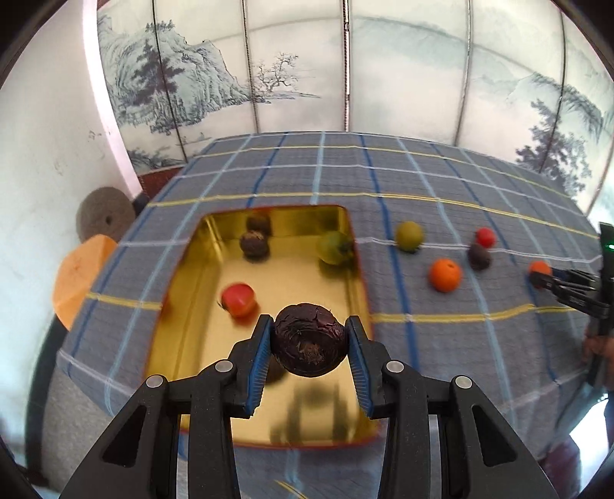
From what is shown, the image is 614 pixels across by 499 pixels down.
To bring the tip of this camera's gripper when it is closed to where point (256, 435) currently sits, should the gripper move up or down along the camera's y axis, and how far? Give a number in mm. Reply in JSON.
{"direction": "down", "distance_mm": 107}

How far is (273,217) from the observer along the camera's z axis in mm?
275

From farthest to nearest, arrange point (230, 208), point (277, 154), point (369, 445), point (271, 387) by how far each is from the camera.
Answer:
point (277, 154) → point (230, 208) → point (271, 387) → point (369, 445)

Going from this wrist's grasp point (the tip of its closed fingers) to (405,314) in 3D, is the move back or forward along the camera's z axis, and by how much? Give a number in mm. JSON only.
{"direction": "forward", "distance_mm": 88}

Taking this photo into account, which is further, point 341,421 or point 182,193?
point 182,193

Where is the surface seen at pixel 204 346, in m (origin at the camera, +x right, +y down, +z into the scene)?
(-0.101, 0.084, 0.206)

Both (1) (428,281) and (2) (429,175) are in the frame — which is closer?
(1) (428,281)

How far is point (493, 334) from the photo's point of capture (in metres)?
0.188

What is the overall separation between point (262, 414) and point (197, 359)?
3.24 inches

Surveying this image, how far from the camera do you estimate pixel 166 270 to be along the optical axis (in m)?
0.274

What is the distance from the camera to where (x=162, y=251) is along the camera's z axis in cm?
29.8

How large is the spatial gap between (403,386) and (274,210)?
238 mm

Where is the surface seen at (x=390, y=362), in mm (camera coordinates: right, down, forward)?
(29, 36, 75)

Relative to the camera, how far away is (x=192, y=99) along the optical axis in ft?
3.039

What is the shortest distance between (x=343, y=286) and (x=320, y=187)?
0.646 ft

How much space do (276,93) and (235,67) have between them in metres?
0.271

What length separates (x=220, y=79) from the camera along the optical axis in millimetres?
852

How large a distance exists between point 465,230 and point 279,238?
0.905 feet

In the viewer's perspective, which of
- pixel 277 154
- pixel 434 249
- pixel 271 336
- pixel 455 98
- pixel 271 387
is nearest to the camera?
pixel 271 336

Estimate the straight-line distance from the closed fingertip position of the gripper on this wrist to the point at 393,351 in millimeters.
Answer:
111

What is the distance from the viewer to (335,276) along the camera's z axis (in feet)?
0.842

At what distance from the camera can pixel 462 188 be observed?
0.380 meters

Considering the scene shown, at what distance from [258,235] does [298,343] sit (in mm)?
194

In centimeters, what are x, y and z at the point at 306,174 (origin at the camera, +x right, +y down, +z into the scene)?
(-0.3, -15.7, 41.4)

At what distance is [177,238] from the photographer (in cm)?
31.5

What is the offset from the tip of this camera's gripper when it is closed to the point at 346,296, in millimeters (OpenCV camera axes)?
(40, 2, 109)

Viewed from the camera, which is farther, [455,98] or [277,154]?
[455,98]
